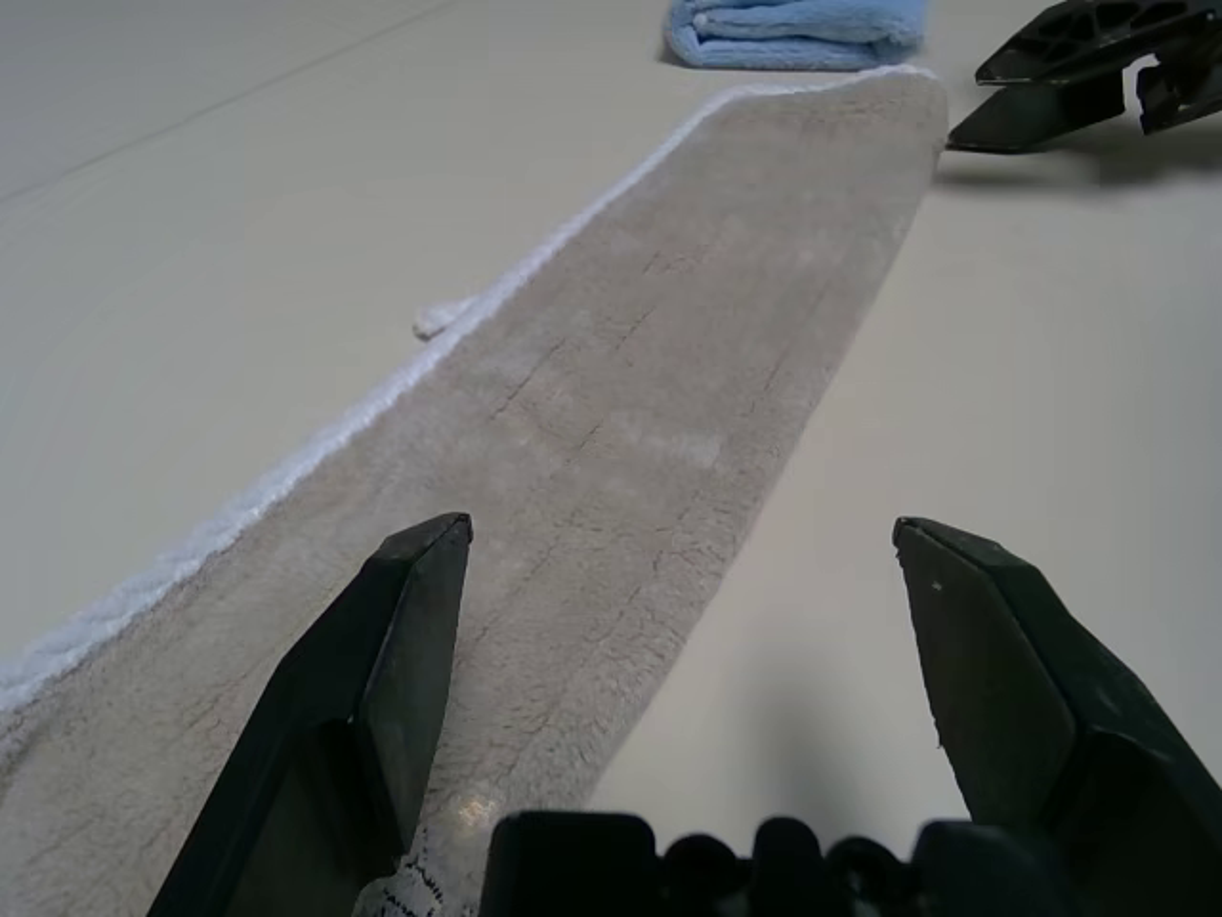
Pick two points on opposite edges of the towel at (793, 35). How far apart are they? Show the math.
Actual span ≈ 14.9 cm
Opposite edges: (667, 35), (921, 35)
Apparent span = 921 - 667 = 254 px
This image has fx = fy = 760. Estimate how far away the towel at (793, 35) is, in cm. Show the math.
Distance from the camera = focal length × actual span / apparent span = 760 × 14.9 / 254 = 44.6 cm
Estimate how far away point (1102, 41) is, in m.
0.306
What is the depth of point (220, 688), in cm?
17.7
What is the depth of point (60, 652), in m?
0.186
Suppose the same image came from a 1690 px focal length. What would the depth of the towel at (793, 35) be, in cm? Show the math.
Distance from the camera = focal length × actual span / apparent span = 1690 × 14.9 / 254 = 99.1 cm
